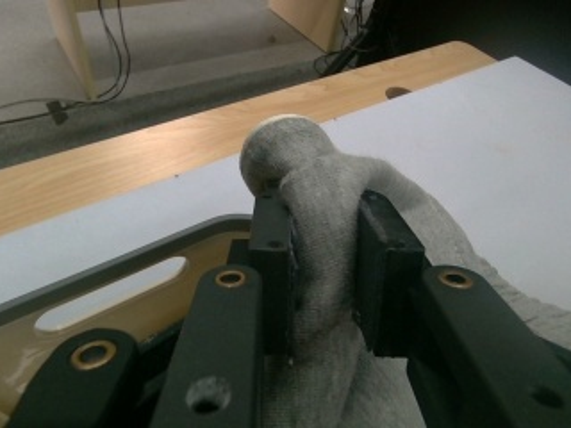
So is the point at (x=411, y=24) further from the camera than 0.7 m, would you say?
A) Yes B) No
A
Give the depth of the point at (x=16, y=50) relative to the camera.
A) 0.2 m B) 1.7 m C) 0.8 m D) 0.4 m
B
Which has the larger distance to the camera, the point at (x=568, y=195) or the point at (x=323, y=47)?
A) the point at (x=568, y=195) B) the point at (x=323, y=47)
B
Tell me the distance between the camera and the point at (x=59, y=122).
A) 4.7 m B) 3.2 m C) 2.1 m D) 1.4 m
D
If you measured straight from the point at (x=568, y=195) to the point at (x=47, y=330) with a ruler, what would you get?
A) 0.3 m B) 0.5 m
B
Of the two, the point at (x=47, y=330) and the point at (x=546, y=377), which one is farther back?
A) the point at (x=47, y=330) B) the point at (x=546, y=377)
A
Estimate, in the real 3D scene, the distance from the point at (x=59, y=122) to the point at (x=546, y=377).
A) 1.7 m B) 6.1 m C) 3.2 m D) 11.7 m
A
